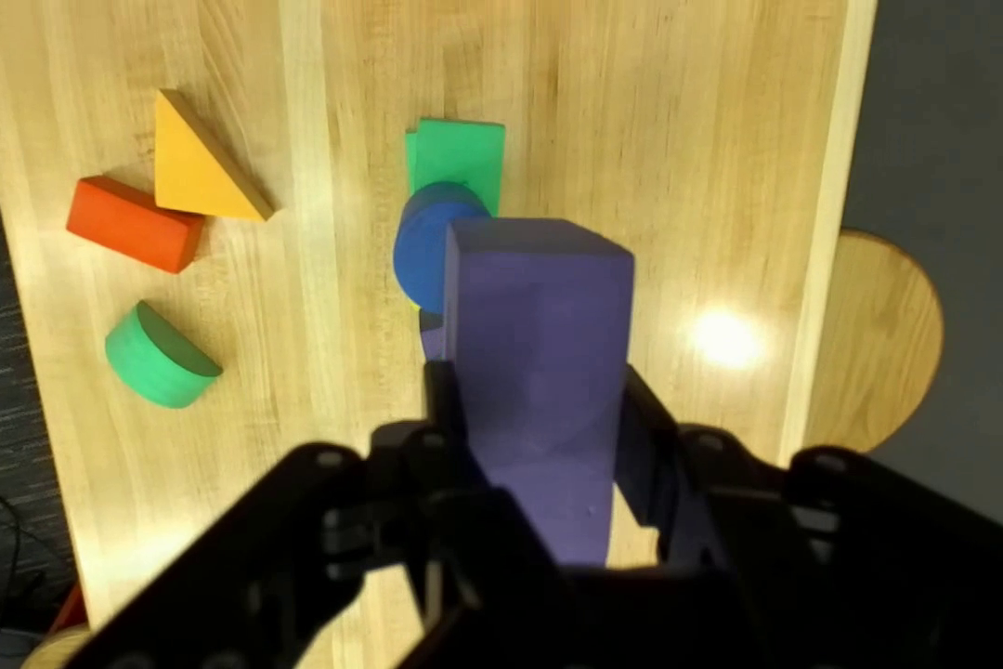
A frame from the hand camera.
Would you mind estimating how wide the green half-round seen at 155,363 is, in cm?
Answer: 5.2 centimeters
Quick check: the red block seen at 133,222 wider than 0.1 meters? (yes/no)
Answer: no
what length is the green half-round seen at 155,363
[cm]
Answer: 7.6 centimeters
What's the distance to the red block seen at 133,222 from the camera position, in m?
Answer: 0.445 meters
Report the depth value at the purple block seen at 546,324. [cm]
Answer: 15.1 centimeters
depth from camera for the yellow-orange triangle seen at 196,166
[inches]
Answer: 17.2 inches
